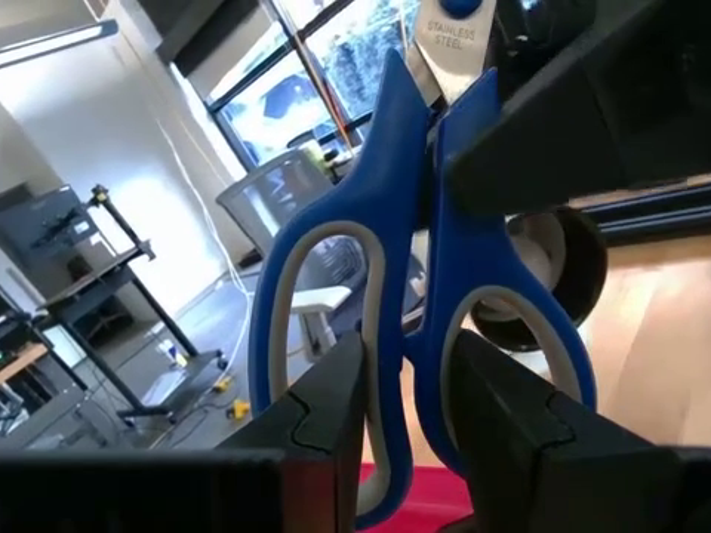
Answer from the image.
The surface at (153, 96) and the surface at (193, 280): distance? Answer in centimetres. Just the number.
157
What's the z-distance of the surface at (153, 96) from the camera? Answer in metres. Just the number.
4.00
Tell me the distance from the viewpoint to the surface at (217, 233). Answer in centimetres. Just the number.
422
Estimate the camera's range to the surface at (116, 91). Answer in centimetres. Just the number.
380
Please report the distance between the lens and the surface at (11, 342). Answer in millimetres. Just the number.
2556
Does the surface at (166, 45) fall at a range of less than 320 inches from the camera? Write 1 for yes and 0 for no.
1
